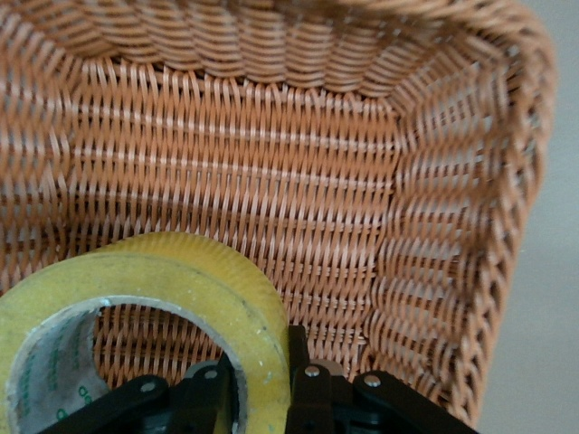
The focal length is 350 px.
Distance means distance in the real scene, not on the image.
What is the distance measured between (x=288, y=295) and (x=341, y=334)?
4.0 cm

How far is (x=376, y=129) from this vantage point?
0.618 ft

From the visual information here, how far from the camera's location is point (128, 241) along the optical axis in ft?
0.397

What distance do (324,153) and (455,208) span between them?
0.071 m

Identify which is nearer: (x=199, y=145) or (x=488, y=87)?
(x=488, y=87)

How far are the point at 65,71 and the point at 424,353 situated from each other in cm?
21.9

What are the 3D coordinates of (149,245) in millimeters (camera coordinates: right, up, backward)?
(-47, -9, -117)

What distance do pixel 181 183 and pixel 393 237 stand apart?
11.7 centimetres

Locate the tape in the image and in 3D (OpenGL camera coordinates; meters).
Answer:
[172,289], at (-0.036, -0.022, -0.106)

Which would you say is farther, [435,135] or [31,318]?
[435,135]

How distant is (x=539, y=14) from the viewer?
0.199 m

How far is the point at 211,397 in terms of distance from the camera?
0.103m

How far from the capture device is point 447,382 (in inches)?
6.16

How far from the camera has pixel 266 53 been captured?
0.537ft

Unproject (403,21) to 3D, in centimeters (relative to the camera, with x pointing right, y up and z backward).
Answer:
(4.4, 7.9, -13.8)

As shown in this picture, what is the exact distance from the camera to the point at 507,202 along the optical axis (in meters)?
0.141

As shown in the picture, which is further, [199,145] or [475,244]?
[199,145]

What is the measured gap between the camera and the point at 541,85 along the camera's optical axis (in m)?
0.136
